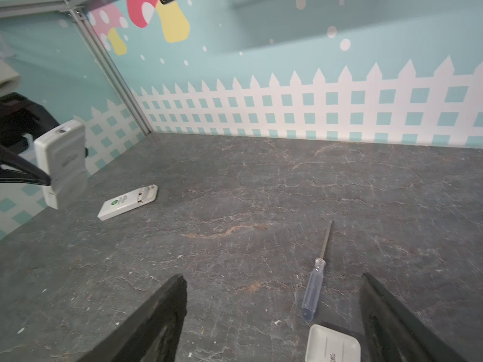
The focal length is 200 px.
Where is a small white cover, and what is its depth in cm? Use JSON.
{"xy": [332, 344], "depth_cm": 22.4}
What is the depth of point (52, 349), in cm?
28.9
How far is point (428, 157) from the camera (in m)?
0.413
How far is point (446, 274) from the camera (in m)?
0.259
